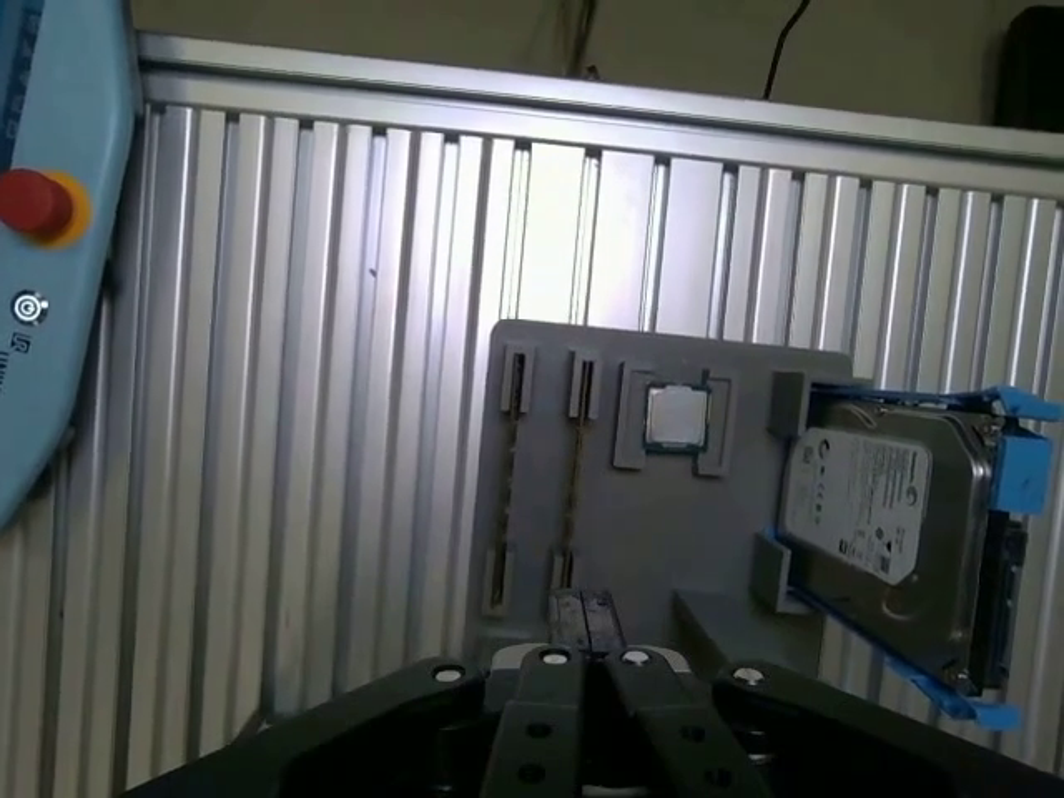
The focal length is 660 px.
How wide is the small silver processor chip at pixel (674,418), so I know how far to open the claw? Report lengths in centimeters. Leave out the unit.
3.3
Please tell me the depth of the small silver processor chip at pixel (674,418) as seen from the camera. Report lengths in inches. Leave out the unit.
14.0
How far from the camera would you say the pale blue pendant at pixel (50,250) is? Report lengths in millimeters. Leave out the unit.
318
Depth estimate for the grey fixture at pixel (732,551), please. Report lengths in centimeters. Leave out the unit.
37.2
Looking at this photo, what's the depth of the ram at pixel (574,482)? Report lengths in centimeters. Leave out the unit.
36.3
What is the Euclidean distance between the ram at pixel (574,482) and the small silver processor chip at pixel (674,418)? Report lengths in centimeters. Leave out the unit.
6.5
